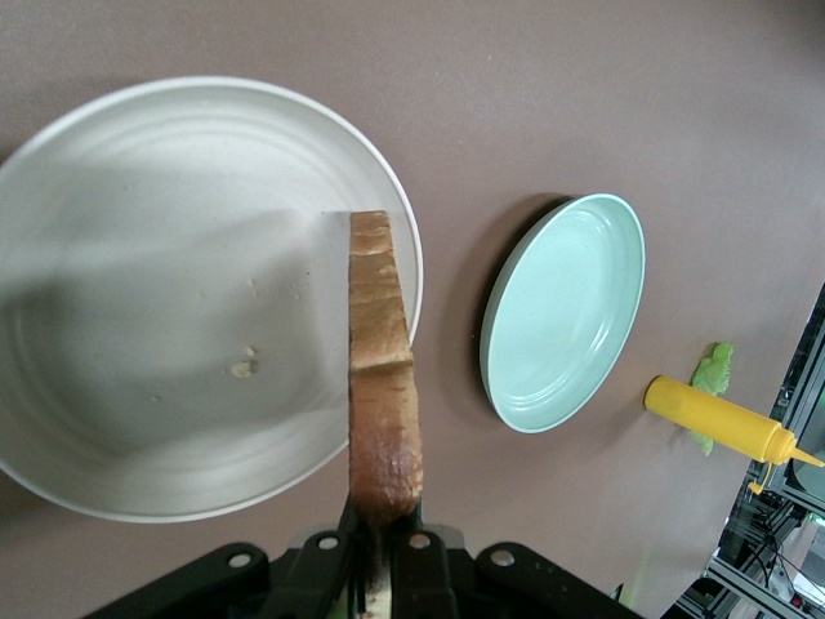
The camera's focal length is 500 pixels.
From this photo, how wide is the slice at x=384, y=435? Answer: 0.016 m.
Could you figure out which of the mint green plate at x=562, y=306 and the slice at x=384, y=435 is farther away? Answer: The mint green plate.
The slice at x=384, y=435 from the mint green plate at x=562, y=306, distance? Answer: 0.330 m.
